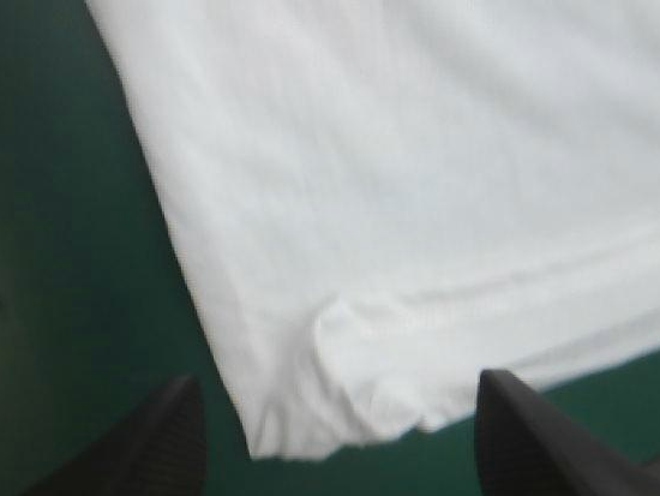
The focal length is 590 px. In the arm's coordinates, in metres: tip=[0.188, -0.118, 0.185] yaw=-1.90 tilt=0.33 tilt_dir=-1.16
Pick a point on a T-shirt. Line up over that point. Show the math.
T-shirt: pixel (437, 180)
Where the gripper would land: (269, 305)
Error right in the image ≈ 0.068 m
Error up in the image ≈ 0.044 m
Image right, in the arm's axes = (cos(yaw), sin(yaw)) = (cos(-1.90), sin(-1.90)) = (-0.323, -0.946)
Image up, in the arm's axes = (-sin(yaw), cos(yaw)) = (0.946, -0.323)
Move = error right · image right + error up · image up = 0.068 · (-0.323, -0.946) + 0.044 · (0.946, -0.323) = (0.020, -0.079) m
Target = tip + move = (0.188, -0.118) + (0.020, -0.079) = (0.208, -0.197) m
Length of the move = √(0.020² + (-0.079)²) = 0.081 m
Already lined up (within 0.02 m)? 0.081 ≥ 0.02, so no
